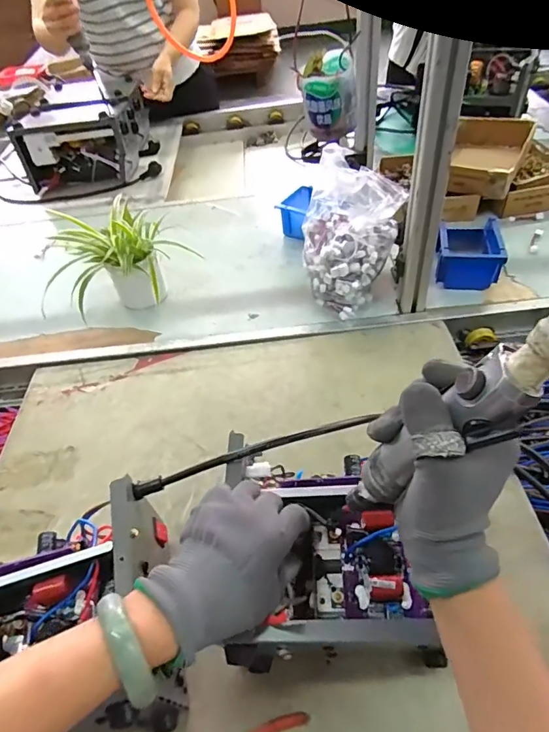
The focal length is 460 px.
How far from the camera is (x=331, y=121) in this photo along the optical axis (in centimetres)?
51.3

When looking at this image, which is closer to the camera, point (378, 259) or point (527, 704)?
point (527, 704)

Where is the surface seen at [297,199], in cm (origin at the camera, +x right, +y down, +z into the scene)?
(4.9, -35.1, 97.2)

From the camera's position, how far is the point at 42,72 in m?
1.907

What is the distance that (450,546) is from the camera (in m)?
0.284

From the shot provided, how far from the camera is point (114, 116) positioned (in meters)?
1.148

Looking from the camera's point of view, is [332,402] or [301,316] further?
[301,316]

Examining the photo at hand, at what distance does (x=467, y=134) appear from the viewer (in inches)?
40.08

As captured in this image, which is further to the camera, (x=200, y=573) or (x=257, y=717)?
(x=257, y=717)

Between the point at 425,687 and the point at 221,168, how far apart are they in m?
1.411

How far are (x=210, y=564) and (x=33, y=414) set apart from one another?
53.3 centimetres

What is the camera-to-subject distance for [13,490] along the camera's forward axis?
638mm

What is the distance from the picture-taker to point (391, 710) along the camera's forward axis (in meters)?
0.422

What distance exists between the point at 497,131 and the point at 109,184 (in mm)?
966

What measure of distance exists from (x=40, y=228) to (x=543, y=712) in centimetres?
129.1

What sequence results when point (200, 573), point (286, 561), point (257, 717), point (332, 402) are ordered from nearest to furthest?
point (200, 573)
point (286, 561)
point (257, 717)
point (332, 402)

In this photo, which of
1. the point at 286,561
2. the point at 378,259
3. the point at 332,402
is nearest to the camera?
the point at 286,561

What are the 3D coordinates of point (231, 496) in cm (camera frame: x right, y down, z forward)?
(-3.5, 10.6, 37.3)

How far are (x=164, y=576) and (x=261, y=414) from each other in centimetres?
36.3

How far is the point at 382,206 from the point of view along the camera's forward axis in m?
0.713

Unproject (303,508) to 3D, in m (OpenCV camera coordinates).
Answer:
(0.025, 0.121, 0.392)

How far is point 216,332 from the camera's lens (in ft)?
2.626

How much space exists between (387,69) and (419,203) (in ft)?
4.388
